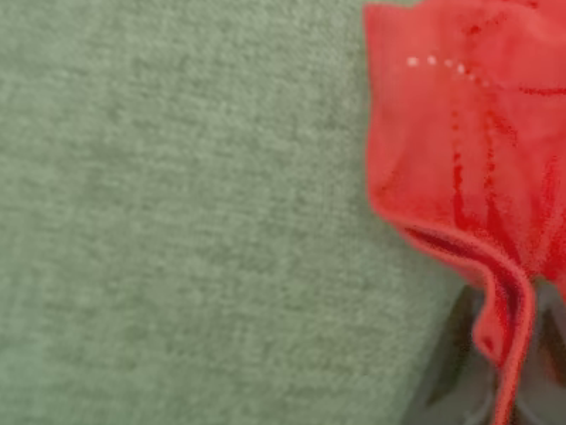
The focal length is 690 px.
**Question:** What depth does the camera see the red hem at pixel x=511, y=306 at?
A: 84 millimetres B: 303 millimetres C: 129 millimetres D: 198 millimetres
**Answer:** A: 84 millimetres

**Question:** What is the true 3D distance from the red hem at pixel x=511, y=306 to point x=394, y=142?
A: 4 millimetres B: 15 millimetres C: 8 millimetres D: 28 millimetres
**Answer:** D: 28 millimetres

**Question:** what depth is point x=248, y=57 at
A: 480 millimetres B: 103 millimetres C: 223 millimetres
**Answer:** B: 103 millimetres

